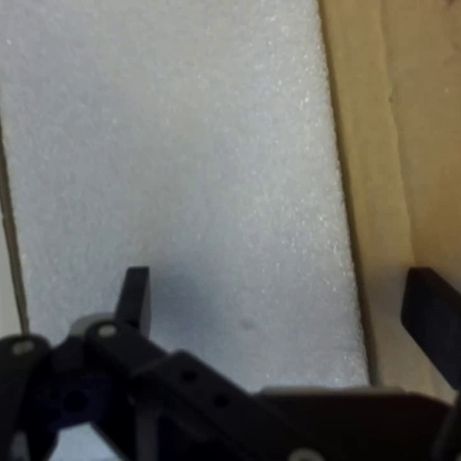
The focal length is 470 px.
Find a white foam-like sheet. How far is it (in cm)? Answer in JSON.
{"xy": [177, 161], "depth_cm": 16.9}
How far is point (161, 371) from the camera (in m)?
0.09
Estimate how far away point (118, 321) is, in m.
0.12
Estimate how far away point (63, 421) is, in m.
0.11
